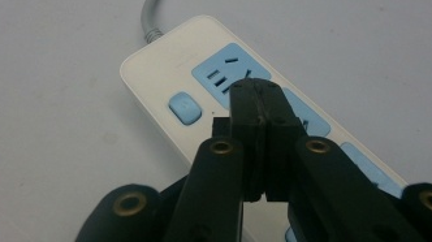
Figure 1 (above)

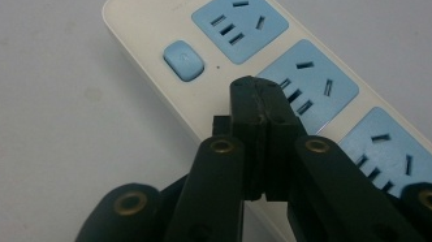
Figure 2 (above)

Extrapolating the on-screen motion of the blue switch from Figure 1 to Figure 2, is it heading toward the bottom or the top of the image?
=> the top
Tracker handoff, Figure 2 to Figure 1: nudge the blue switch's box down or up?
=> down
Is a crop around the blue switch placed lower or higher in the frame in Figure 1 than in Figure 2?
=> lower
